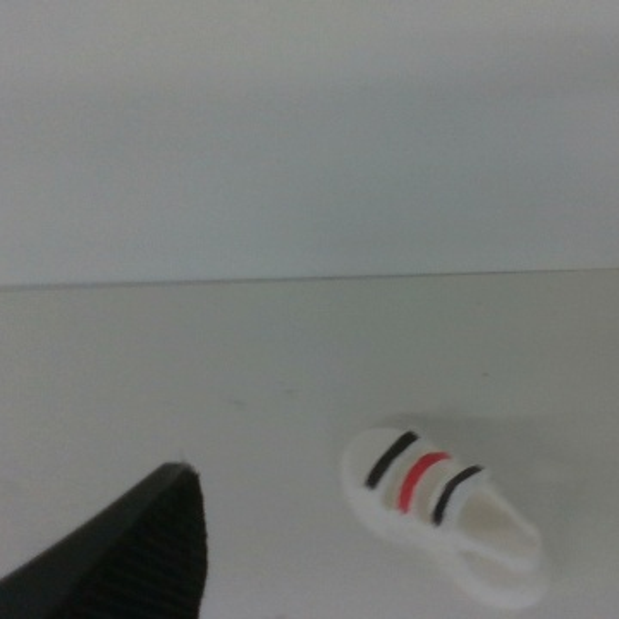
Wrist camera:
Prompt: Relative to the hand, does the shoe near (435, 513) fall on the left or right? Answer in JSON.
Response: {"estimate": "right"}

